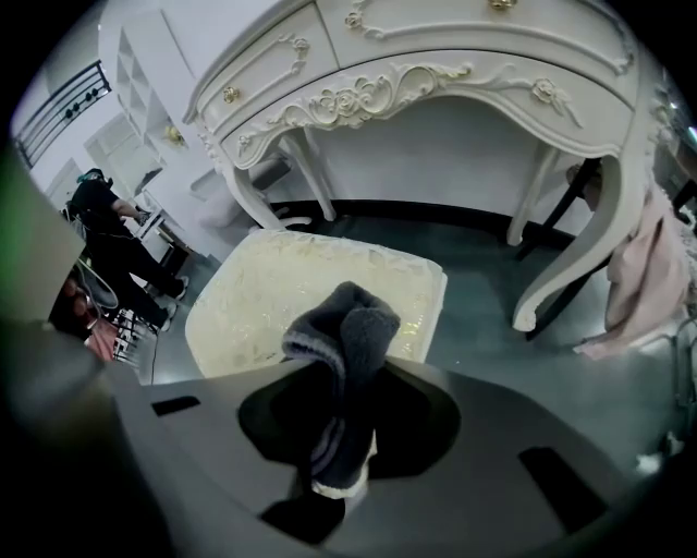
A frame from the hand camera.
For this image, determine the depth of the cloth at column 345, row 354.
83 mm
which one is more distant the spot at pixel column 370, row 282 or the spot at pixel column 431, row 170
the spot at pixel column 431, row 170
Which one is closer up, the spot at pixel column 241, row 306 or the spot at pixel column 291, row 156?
the spot at pixel column 241, row 306
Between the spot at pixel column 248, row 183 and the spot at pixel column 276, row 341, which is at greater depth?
the spot at pixel column 248, row 183
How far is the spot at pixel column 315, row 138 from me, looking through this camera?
625 mm
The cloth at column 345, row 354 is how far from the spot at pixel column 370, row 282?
82 mm
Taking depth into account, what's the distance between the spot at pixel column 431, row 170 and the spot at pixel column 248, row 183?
687 mm
